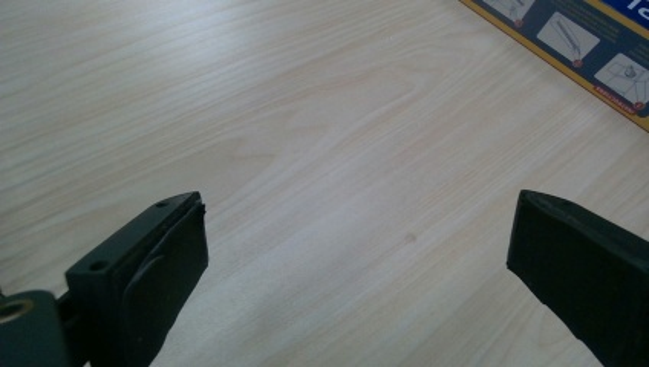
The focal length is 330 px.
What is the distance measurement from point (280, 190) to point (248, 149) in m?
0.03

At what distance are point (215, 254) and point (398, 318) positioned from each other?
0.329 ft

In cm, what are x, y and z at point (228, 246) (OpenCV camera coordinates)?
(-5.1, 3.4, 17.6)

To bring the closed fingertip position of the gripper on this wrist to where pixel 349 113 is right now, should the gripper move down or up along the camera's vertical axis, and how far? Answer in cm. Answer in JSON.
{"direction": "up", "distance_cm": 5.4}

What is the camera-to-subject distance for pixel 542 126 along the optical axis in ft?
0.77

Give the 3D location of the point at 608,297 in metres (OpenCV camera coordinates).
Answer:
(0.055, 0.022, 0.064)

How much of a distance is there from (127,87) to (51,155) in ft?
0.20

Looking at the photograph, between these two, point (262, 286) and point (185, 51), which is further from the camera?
point (185, 51)

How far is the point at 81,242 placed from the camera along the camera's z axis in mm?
171

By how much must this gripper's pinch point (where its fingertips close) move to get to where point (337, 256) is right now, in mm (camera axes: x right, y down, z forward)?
(-3, 32, 66)

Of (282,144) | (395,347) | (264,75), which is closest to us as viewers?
(395,347)

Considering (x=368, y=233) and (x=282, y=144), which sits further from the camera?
(x=282, y=144)

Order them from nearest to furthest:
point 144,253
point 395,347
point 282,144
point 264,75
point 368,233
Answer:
point 144,253 < point 395,347 < point 368,233 < point 282,144 < point 264,75

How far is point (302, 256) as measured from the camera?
0.18 metres

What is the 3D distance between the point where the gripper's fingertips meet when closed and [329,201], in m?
0.08

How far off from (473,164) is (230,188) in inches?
6.02

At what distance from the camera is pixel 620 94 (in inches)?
9.55

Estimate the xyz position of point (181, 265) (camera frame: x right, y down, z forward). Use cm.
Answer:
(-3.4, 1.9, 7.9)

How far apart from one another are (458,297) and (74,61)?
0.922 feet

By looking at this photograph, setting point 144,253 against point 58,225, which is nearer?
point 144,253

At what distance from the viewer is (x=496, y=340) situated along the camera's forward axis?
6.62 inches

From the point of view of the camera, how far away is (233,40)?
0.24 metres

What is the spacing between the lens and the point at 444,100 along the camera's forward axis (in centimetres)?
23.7

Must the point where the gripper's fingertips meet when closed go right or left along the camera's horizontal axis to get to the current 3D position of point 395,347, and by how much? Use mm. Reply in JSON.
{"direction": "right", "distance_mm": 25}

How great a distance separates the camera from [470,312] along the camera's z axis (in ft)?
0.57

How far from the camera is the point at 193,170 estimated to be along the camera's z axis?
194 millimetres

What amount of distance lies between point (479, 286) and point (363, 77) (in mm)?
156
